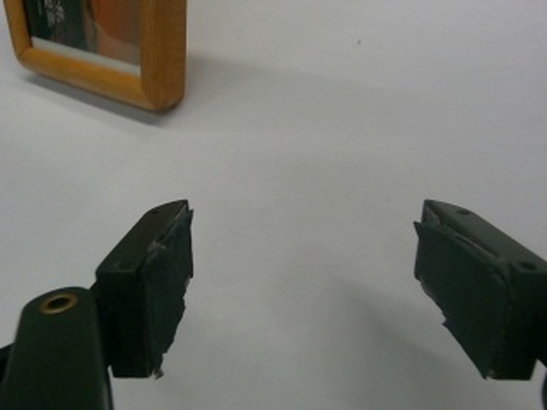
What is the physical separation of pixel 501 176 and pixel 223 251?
117 millimetres

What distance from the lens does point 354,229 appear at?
143 mm

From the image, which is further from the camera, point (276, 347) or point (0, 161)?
point (0, 161)

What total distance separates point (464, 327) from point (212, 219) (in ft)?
0.334

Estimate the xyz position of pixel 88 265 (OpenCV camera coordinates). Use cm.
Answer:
(-7.4, 2.4, 14.7)

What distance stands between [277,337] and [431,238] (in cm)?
6.0

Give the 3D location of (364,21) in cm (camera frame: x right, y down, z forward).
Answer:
(5.8, -11.6, 23.3)

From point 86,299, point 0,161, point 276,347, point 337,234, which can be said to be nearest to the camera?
point 86,299

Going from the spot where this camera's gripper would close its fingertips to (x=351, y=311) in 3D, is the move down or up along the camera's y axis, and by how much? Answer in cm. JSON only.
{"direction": "down", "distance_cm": 2.9}

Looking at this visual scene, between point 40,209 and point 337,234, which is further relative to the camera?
point 40,209

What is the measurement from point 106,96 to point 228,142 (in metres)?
0.089

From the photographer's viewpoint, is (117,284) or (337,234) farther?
(337,234)

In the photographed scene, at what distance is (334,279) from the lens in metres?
0.132

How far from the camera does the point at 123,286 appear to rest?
0.218 ft

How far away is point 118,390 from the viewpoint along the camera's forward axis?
117 millimetres

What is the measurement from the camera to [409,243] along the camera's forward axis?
0.138 metres

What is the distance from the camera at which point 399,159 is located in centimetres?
16.2

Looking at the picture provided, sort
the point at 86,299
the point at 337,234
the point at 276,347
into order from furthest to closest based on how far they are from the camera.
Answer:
the point at 337,234 → the point at 276,347 → the point at 86,299

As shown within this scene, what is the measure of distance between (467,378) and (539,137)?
114 millimetres

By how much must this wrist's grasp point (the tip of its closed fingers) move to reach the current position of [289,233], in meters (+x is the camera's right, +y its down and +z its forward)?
(-0.002, 0.005, 0.033)

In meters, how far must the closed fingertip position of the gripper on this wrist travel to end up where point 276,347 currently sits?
0.041

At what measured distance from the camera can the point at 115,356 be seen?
0.069 m

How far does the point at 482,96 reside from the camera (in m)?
0.181

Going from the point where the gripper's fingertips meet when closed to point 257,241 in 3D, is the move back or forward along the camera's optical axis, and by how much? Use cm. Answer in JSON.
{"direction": "forward", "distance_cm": 3.3}

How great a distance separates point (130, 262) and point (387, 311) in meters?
0.088

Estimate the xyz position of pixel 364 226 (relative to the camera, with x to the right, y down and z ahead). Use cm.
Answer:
(3.5, 0.8, 14.4)

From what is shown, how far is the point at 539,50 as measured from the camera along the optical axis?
7.78 inches
